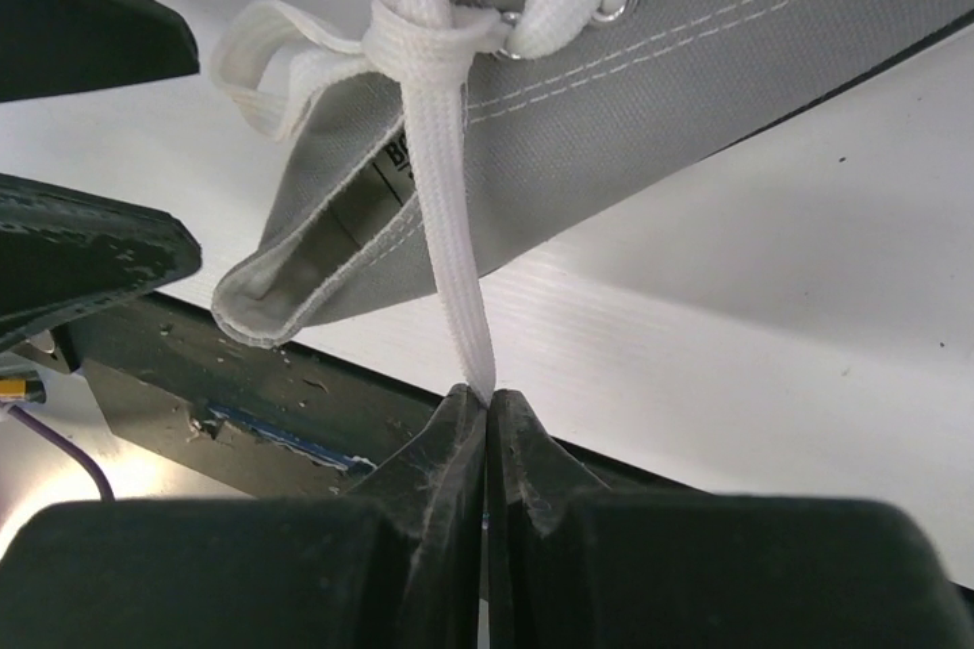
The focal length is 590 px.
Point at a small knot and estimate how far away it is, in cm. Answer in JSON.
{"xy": [424, 54], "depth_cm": 8.8}
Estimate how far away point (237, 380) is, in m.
0.293
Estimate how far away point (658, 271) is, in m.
0.174
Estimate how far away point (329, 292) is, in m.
0.135
